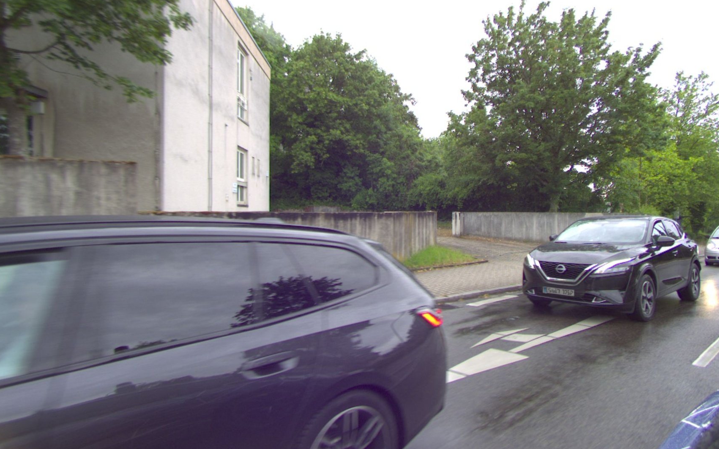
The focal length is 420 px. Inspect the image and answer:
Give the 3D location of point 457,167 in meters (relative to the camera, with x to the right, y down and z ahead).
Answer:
(7.70, -4.29, 32.84)

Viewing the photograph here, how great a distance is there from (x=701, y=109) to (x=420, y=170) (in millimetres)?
30740

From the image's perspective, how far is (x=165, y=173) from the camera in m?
11.3

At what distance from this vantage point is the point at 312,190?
37.0 meters

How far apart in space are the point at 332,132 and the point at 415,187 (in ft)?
25.0

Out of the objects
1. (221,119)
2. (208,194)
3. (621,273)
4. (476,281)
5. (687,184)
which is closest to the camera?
(621,273)

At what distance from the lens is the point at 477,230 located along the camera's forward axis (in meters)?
21.8

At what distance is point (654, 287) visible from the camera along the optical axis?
651 cm

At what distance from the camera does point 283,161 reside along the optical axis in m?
40.0

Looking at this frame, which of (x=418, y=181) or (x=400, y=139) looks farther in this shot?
(x=400, y=139)

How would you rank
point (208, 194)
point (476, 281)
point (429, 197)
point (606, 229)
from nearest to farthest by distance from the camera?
point (606, 229) < point (476, 281) < point (208, 194) < point (429, 197)

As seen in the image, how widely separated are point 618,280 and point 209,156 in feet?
41.3

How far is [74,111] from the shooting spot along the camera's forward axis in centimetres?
1113

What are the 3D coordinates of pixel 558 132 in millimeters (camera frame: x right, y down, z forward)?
(12027, -5345, 25241)

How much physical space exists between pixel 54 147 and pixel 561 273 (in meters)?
12.5

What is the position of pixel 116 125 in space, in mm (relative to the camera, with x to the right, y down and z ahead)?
(-6513, -2559, 11142)

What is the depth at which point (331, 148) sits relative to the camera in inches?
1391

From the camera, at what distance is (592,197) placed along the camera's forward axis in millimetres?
26561

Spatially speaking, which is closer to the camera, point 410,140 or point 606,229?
point 606,229

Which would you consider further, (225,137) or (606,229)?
(225,137)

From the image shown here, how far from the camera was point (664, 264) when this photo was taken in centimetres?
659

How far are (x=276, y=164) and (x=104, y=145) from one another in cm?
2528

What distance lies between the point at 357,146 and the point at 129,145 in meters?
23.8
